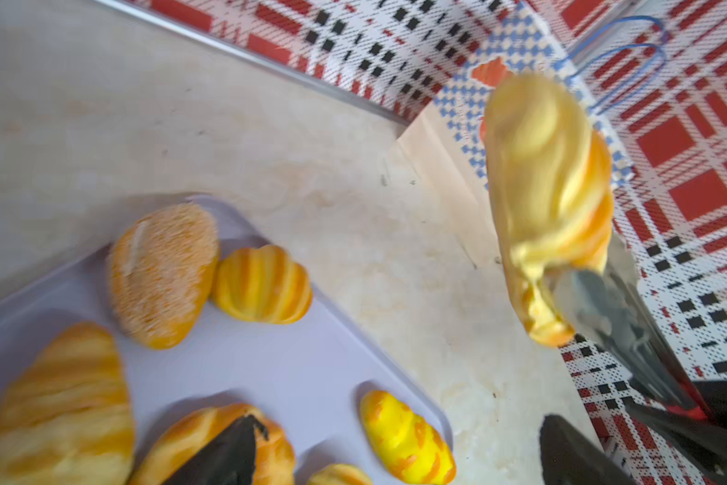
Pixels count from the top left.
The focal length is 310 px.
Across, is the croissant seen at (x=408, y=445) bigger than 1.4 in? Yes.
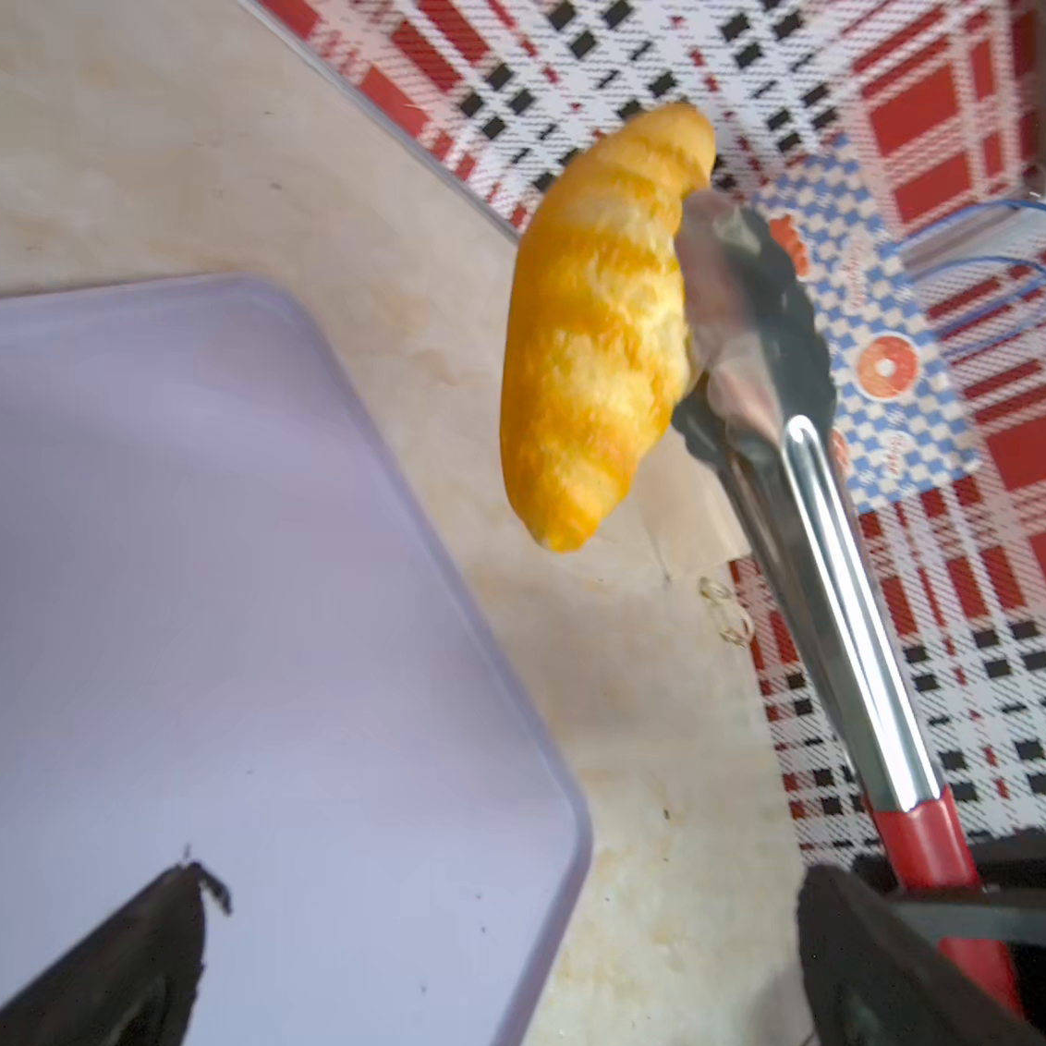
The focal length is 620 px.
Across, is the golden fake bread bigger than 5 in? No.
